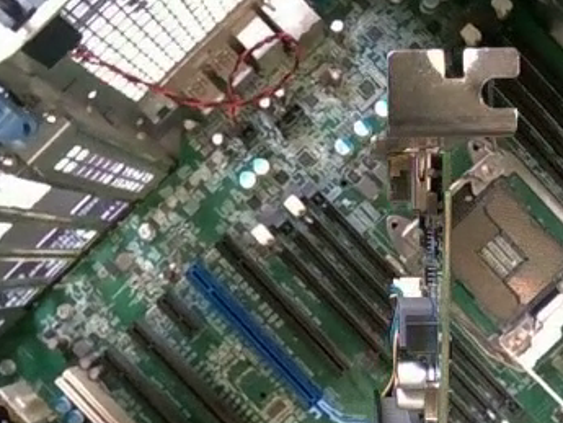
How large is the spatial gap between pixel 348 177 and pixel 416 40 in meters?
0.075

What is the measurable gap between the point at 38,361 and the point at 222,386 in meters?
0.096

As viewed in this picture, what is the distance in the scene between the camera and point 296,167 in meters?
0.324

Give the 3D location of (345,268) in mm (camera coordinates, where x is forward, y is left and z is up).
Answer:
(313, -31, -28)

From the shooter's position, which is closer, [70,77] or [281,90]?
[70,77]

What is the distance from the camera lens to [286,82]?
0.328m

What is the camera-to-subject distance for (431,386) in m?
0.139

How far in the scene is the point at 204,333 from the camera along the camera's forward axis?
325 mm

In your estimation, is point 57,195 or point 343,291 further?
point 343,291

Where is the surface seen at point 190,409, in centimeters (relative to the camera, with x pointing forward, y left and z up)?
(32.3, 4.6, -10.0)

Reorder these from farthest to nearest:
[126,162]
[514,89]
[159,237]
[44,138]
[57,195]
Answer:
[159,237], [514,89], [126,162], [57,195], [44,138]

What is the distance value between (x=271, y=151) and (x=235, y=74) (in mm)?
40

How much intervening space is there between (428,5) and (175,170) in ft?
0.483

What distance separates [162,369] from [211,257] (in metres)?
0.061

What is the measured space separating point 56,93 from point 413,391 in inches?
6.38

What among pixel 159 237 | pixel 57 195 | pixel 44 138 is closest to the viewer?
pixel 44 138

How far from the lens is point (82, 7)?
0.208 metres

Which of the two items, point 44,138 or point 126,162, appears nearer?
point 44,138

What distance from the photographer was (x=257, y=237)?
0.307 metres

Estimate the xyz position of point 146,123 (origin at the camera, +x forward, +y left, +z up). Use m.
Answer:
(0.314, 0.062, 0.040)

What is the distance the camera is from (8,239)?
0.263 metres

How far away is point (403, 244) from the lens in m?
0.311

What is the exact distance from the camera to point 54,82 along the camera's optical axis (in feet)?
0.778
